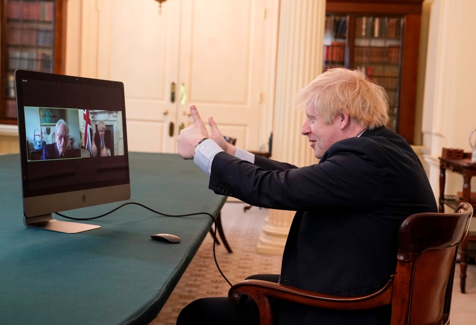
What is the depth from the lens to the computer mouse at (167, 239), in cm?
161.8
